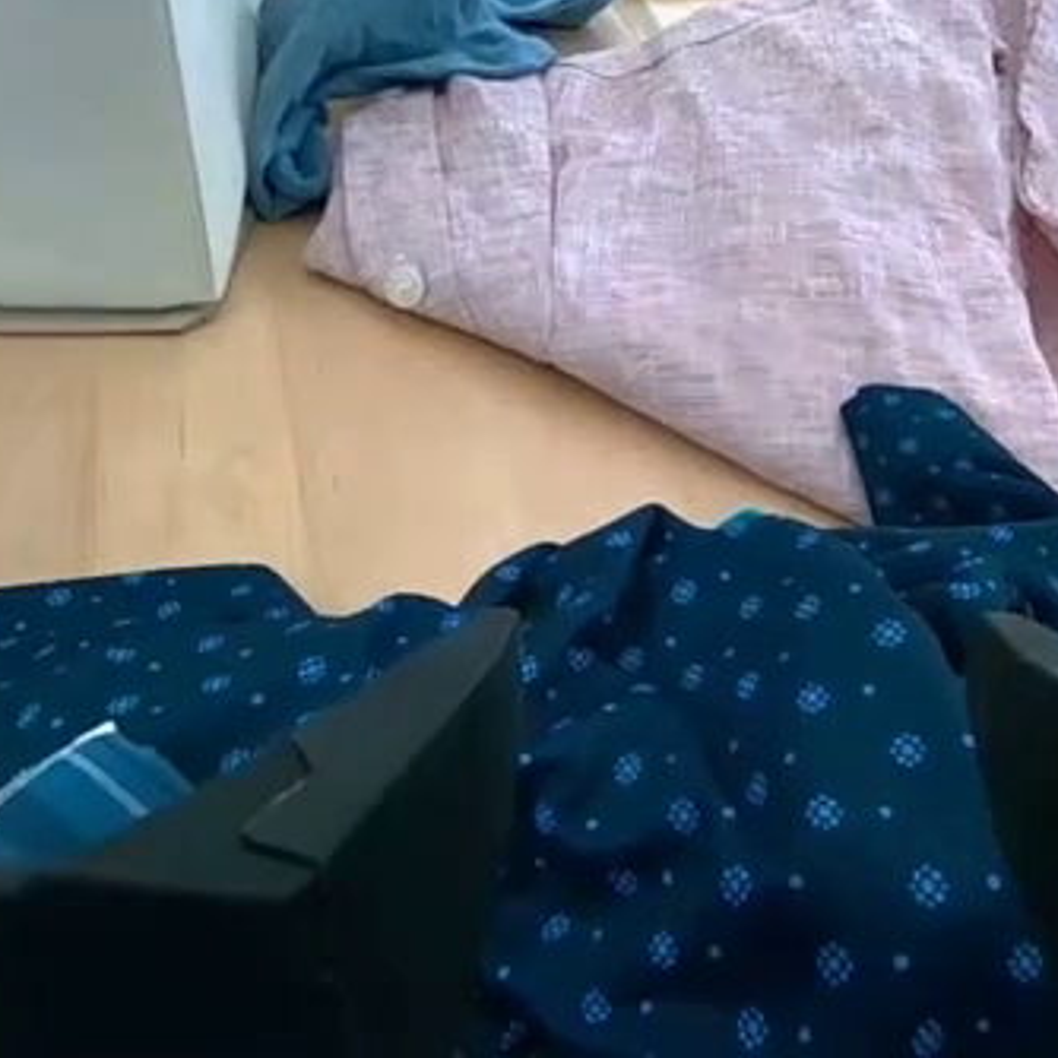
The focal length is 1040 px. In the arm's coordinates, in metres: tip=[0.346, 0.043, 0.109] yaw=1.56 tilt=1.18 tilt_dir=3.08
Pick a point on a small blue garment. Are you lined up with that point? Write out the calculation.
Small blue garment: at (384, 17)
Going straight down, the gripper lands at: (667, 905)
Offset right in the picture ≈ -0.103 m
Offset up in the picture ≈ 0.328 m
Picture right, in the arm's axes = (cos(yaw), sin(yaw)) = (cos(1.56), sin(1.56)) = (0.011, 1.000)
Picture up, in the arm's axes = (-sin(yaw), cos(yaw)) = (-1.000, 0.011)
Move = offset right · picture right + offset up · picture up = -0.103 · (0.011, 1.000) + 0.328 · (-1.000, 0.011) = (-0.329, -0.099) m
Goal = tip + move = (0.346, 0.043) + (-0.329, -0.099) = (0.017, -0.056) m
Length of the move = √((-0.329)² + (-0.099)²) = 0.344 m
Lined up (within 0.02 m)? 0.344 ≥ 0.02, so no
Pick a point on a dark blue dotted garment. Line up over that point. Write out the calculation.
Dark blue dotted garment: at (764, 904)
Going straight down, the gripper lands at: (667, 905)
Offset right in the picture ≈ 0.012 m
Offset up in the picture ≈ -0.002 m
Picture right, in the arm's axes = (cos(yaw), sin(yaw)) = (cos(1.56), sin(1.56)) = (0.011, 1.000)
Picture up, in the arm's axes = (-sin(yaw), cos(yaw)) = (-1.000, 0.011)
Move = offset right · picture right + offset up · picture up = 0.012 · (0.011, 1.000) + (-0.002) · (-1.000, 0.011) = (0.002, 0.012) m
Goal = tip + move = (0.346, 0.043) + (0.002, 0.012) = (0.348, 0.055) m
Length of the move = √(0.002² + 0.012²) = 0.012 m
Lined up before the move (within 0.02 m)? 0.012 < 0.02, so yes
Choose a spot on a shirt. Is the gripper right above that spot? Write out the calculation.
Shirt: at (793, 204)
Going straight down, the gripper lands at: (667, 905)
Offset right in the picture ≈ 0.042 m
Offset up in the picture ≈ 0.233 m
Picture right, in the arm's axes = (cos(yaw), sin(yaw)) = (cos(1.56), sin(1.56)) = (0.011, 1.000)
Picture up, in the arm's axes = (-sin(yaw), cos(yaw)) = (-1.000, 0.011)
Move = offset right · picture right + offset up · picture up = 0.042 · (0.011, 1.000) + 0.233 · (-1.000, 0.011) = (-0.233, 0.045) m
Goal = tip + move = (0.346, 0.043) + (-0.233, 0.045) = (0.113, 0.088) m
Length of the move = √((-0.233)² + 0.045²) = 0.237 m
Lined up (within 0.02 m)? 0.237 ≥ 0.02, so no
